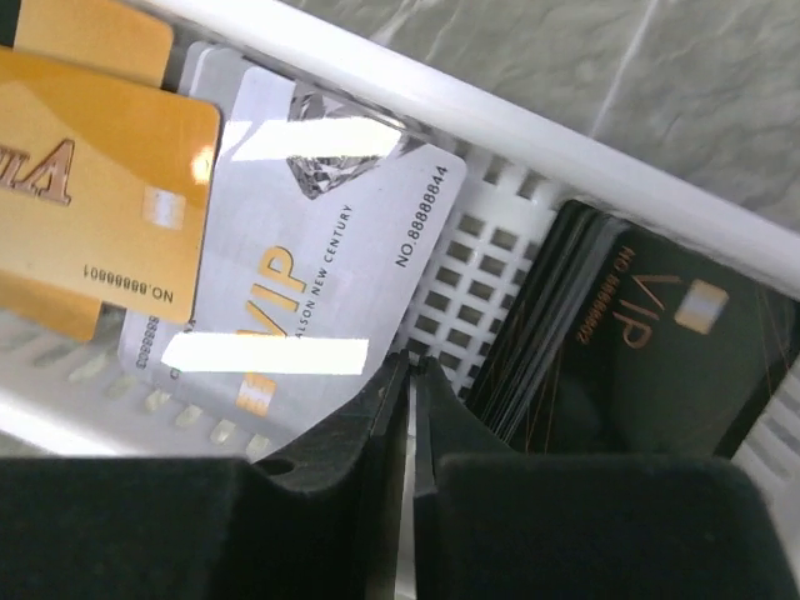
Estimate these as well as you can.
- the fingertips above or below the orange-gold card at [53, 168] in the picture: below
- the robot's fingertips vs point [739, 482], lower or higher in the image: higher
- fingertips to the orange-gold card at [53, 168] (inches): 4.0
